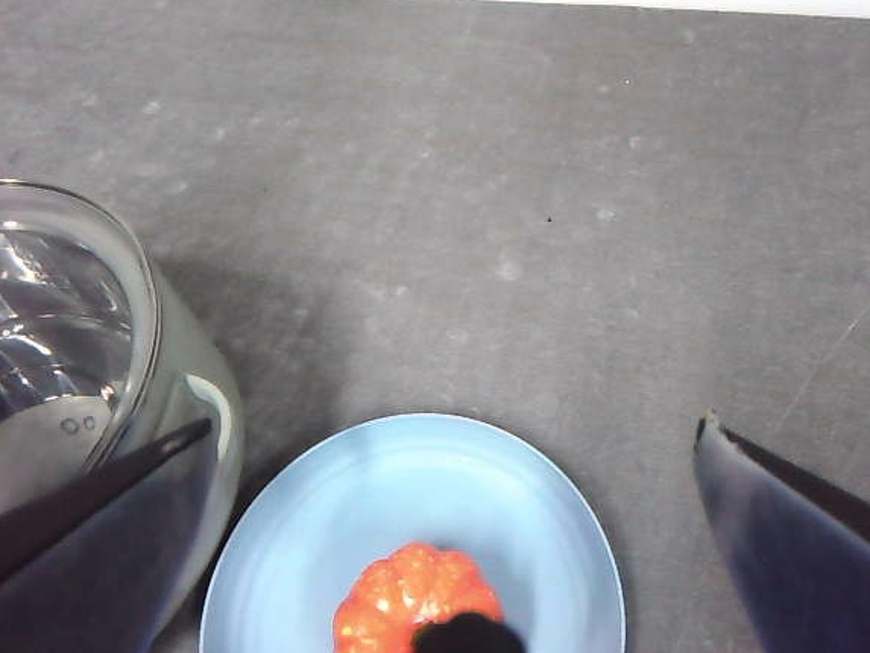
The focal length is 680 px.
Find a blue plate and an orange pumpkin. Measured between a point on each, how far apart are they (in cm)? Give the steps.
Blue plate: at (441, 480), depth: about 38.1 cm
Orange pumpkin: at (421, 586), depth: about 29.7 cm
Difference across the image: about 2.5 cm
Depth difference = 38.1 - 29.7 = 8.4 cm
Distance = sqrt(difference across the image^2 + depth difference^2) = sqrt(2.5^2 + 8.4^2) = 8.8 cm
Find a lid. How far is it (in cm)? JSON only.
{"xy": [56, 284], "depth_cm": 36.6}
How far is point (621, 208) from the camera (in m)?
0.499
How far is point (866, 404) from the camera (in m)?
0.395
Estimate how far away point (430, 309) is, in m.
0.458
